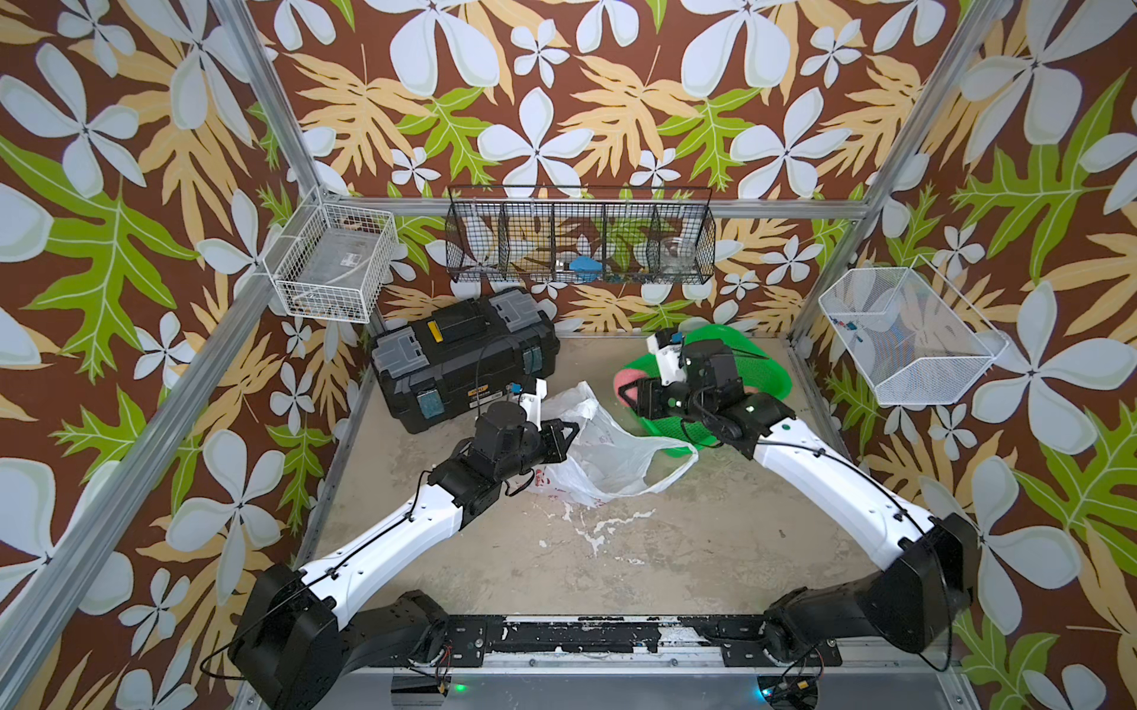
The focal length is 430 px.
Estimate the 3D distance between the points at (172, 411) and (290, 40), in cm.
63.9
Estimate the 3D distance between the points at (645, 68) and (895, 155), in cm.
53.4
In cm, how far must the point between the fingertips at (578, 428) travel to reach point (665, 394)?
17.2
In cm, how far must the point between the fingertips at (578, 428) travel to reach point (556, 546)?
26.5
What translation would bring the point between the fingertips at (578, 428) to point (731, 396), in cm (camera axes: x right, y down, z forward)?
21.0, -6.3, -16.8
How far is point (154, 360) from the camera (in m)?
0.572
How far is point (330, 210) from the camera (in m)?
0.920
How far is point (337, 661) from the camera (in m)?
0.435
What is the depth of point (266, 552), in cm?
78.9
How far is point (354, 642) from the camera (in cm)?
49.3
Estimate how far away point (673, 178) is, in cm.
91.8
